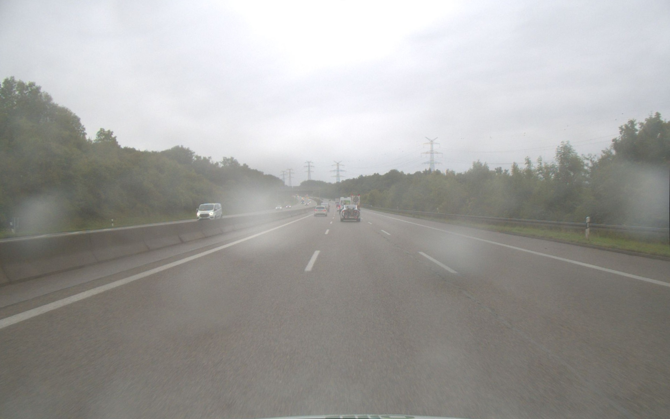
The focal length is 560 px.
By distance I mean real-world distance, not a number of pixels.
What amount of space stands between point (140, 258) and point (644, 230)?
64.6ft

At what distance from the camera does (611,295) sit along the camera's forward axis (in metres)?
9.72

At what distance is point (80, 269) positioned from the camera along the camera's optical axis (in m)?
13.6

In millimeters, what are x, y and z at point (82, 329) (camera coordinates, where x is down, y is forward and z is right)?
(1463, 7028, -3216)

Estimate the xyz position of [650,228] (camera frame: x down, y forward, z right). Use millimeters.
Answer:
(844, 22545, 12423)

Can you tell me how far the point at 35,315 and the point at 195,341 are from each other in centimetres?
294

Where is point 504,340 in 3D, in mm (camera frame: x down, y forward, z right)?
(1455, 6406, 1864)

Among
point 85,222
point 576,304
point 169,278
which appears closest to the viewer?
point 576,304

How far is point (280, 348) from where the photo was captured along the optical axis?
20.2ft

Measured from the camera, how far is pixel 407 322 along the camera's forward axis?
755cm

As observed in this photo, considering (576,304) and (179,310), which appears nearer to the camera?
(179,310)

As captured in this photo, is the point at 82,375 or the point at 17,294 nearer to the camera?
the point at 82,375

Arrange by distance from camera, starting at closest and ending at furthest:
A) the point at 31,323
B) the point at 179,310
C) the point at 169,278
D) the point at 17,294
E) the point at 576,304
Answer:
the point at 31,323
the point at 179,310
the point at 576,304
the point at 17,294
the point at 169,278

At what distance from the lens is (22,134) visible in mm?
71786

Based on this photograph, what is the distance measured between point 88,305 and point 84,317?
1.04 metres

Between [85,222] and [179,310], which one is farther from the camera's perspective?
[85,222]

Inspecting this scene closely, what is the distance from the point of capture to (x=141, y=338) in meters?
6.59

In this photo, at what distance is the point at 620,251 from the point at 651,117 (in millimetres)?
11050

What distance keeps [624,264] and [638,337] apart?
950 cm

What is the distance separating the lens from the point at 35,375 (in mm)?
5138

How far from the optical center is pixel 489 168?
195 ft

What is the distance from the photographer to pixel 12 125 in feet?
231

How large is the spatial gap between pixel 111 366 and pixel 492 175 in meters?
56.8
